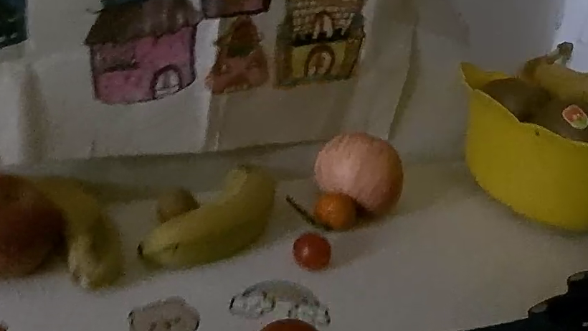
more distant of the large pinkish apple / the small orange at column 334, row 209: The small orange
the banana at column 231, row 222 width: 39 mm
